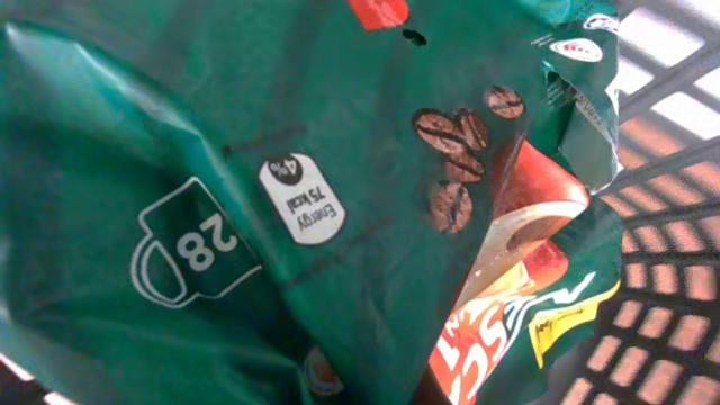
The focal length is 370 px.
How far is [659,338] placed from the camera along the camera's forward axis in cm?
20.8

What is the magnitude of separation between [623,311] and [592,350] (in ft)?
0.109

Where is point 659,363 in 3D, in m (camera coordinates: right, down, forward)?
(0.168, 0.090, 0.200)

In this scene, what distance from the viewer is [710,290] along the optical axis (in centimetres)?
19.6

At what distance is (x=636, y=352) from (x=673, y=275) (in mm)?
52

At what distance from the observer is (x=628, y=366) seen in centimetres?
21.5

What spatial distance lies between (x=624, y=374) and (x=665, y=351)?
0.086 feet

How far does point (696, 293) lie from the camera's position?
20.2 cm

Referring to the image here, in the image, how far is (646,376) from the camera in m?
0.203

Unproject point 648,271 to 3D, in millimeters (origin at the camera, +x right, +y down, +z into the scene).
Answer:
(188, 45, 233)

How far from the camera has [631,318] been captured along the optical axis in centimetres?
22.9

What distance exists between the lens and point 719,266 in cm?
19.8

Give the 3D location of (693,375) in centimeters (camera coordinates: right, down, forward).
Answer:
(17.0, 8.8, 18.3)

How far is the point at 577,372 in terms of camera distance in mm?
243

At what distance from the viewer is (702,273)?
202 mm
